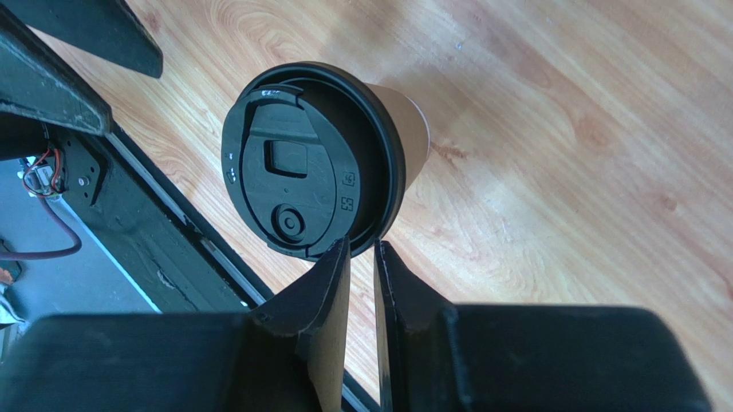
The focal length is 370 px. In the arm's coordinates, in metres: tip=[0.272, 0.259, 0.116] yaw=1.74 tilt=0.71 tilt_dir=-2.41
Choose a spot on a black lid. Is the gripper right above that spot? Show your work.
Black lid: pixel (314, 155)
Where the gripper would land: (363, 244)
Offset right in the image ~ -0.017 m
Offset up in the image ~ 0.037 m
Image right, in the arm's axes = (cos(yaw), sin(yaw)) = (cos(1.74), sin(1.74)) = (-0.168, 0.986)
Image up, in the arm's axes = (-sin(yaw), cos(yaw)) = (-0.986, -0.168)
Move = offset right * image right + offset up * image up = -0.017 * (-0.168, 0.986) + 0.037 * (-0.986, -0.168) = (-0.034, -0.023) m
New position = tip + move = (0.272, 0.259) + (-0.034, -0.023) = (0.238, 0.236) m
Distance to move = sqrt((-0.034)**2 + (-0.023)**2) = 0.041 m
Lined up (within 0.02 m)? 0.041 >= 0.02, so no
